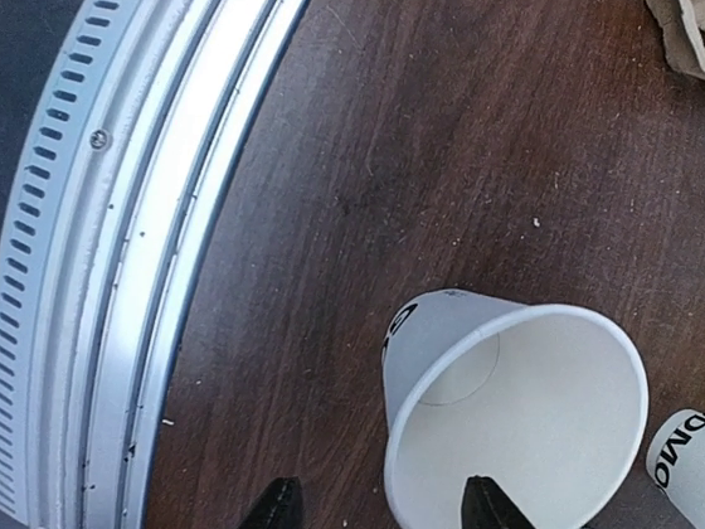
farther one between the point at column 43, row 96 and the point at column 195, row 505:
the point at column 195, row 505
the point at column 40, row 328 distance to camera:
200 mm
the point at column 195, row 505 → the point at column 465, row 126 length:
265 mm
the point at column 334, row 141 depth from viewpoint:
203 mm
